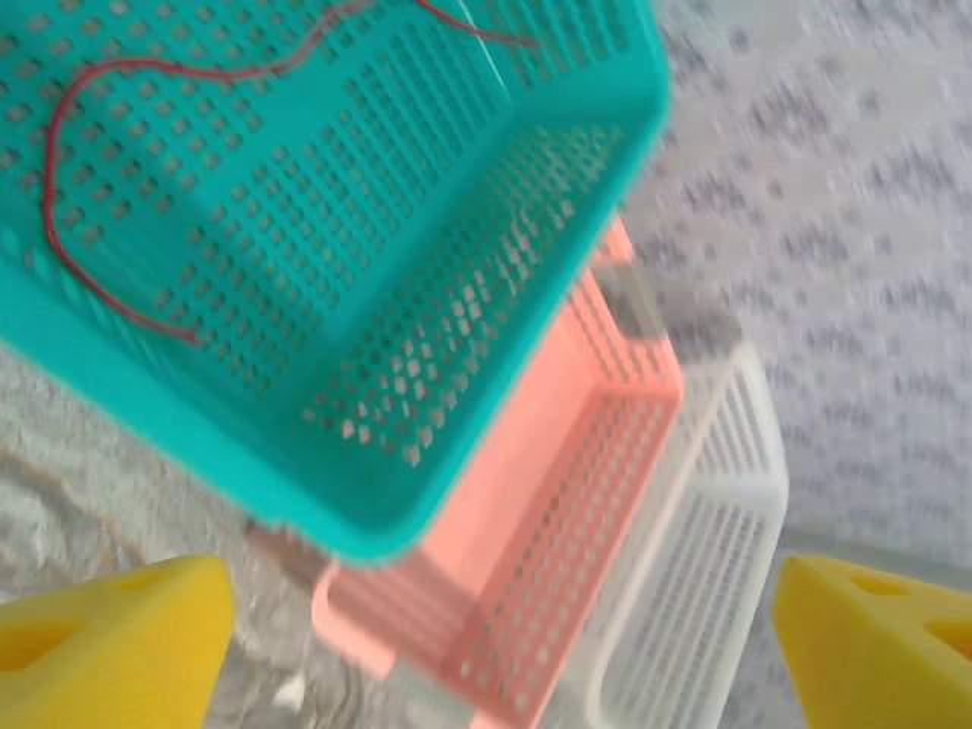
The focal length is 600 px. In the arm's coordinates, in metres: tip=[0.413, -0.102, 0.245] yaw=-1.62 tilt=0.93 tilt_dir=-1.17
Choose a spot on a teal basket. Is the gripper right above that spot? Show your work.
Teal basket: pixel (369, 224)
Going straight down, the gripper lands at: (169, 462)
Gap right in the image: about 0.149 m
Gap up in the image: about 0.094 m
Image right, in the arm's axes = (cos(yaw), sin(yaw)) = (cos(-1.62), sin(-1.62)) = (-0.049, -0.999)
Image up, in the arm's axes = (-sin(yaw), cos(yaw)) = (0.999, -0.049)
Move = gap right * image right + gap up * image up = 0.149 * (-0.049, -0.999) + 0.094 * (0.999, -0.049) = (0.087, -0.153) m
Target = tip + move = (0.413, -0.102) + (0.087, -0.153) = (0.500, -0.255) m
Length of the move = sqrt(0.087^2 + (-0.153)^2) = 0.176 m
Lined up (within 0.02 m)? 0.176 >= 0.02, so no
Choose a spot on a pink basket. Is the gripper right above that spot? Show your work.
Pink basket: pixel (483, 608)
Going straight down, the gripper lands at: (169, 462)
Gap right in the image: about 0.242 m
Gap up in the image: about -0.168 m
Image right, in the arm's axes = (cos(yaw), sin(yaw)) = (cos(-1.62), sin(-1.62)) = (-0.049, -0.999)
Image up, in the arm's axes = (-sin(yaw), cos(yaw)) = (0.999, -0.049)
Move = gap right * image right + gap up * image up = 0.242 * (-0.049, -0.999) + (-0.168) * (0.999, -0.049) = (-0.180, -0.234) m
Target = tip + move = (0.413, -0.102) + (-0.180, -0.234) = (0.233, -0.336) m
Length of the move = sqrt((-0.180)^2 + (-0.234)^2) = 0.295 m
Lined up (within 0.02 m)? 0.295 >= 0.02, so no
